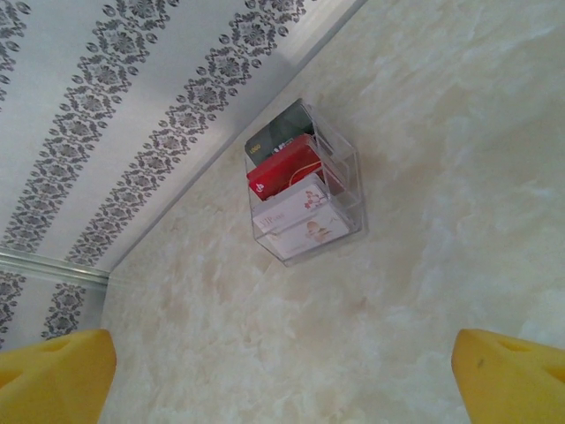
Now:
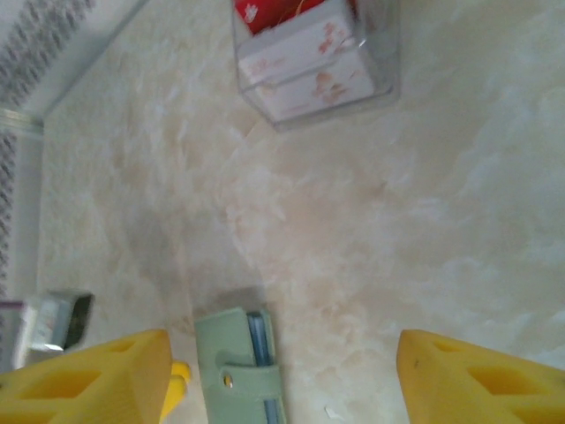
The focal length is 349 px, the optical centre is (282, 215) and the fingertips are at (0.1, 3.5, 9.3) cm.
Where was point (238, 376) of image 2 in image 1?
out of view
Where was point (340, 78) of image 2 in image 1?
[323, 223]
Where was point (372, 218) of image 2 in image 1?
[360, 328]
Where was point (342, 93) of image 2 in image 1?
[327, 234]
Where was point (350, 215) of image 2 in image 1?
[343, 328]
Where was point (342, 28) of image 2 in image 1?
[317, 192]
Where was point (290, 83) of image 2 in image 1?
[289, 230]
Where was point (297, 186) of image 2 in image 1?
[302, 309]
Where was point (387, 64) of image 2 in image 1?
[355, 212]
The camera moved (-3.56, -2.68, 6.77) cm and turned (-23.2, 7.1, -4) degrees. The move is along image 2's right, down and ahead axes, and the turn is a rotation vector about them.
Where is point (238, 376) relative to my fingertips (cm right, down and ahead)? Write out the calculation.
Same point in image 1: out of view, so can't triangulate
Depth by eye ≈ 25.7 cm
Right of the camera ≈ -3.3 cm
Down from the camera ≈ 12.0 cm
From the fingertips = (right, down, depth) − fingertips = (-3.3, 12.0, 25.7) − (0.1, 3.5, 9.3) = (-3.4, 8.5, 16.4) cm
Between the fingers? no
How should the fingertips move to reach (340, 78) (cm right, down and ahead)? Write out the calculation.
Same point in image 1: (323, 223)
Lens distortion: small
Corrected for the turn = (323, 223) rotated by (23.2, -7.1, 4) degrees = (285, 77)
Shift in x = 285 − 340 = -55 px
Pixels from centre = 285 − 282 = 3 px
Depth = (focal length × move right − pixels from centre × move ahead) ÷ shift = (349 × (-3.56) − 3 × 6.77) ÷ (-55) = (-1242.44 − 20.31) ÷ (-55) = -1262.75 ÷ (-55) = 23.0 cm
Right of the camera = (x − centre x) × depth ÷ focal length = (340 − 282) × 23.0 ÷ 349 = 3.8 cm
Down from the camera = (y − centre y) × depth ÷ focal length = (78 − 215) × 23.0 ÷ 349 = -9.0 cm
From the fingertips = (right, down, depth) − fingertips = (3.8, -9.0, 23.0) − (0.1, 3.5, 9.3) = (3.7, -12.5, 13.7) cm
Between the fingers? no
